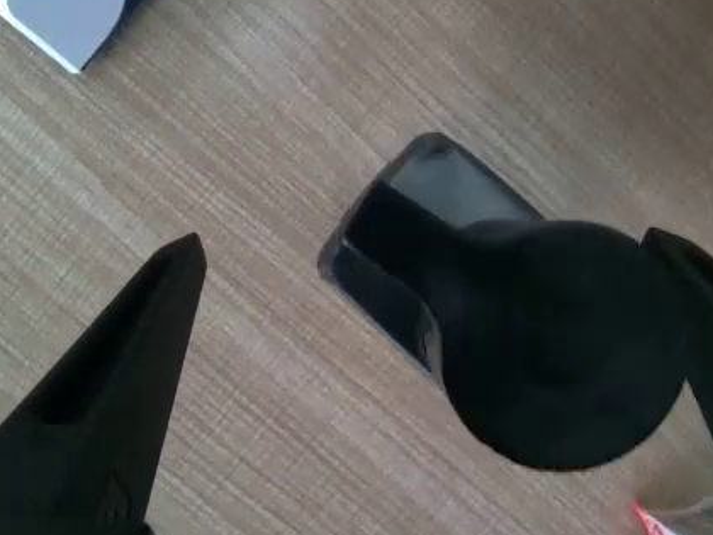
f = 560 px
<question>How much distance separates the camera from the point at (61,240)? Reply in plain English.</question>
<answer>The point at (61,240) lies at roughly 19.2 centimeters from the camera.</answer>
<question>How far is it from the point at (46,192) over to the point at (167,209)? Reply in plain English.</question>
<answer>The segment joining the point at (46,192) and the point at (167,209) has a length of 4.0 centimeters.</answer>
<question>Depth of the point at (167,209) from the viewer? Reply in plain English.</question>
<answer>The z-distance from the camera to the point at (167,209) is 19.2 centimeters.</answer>
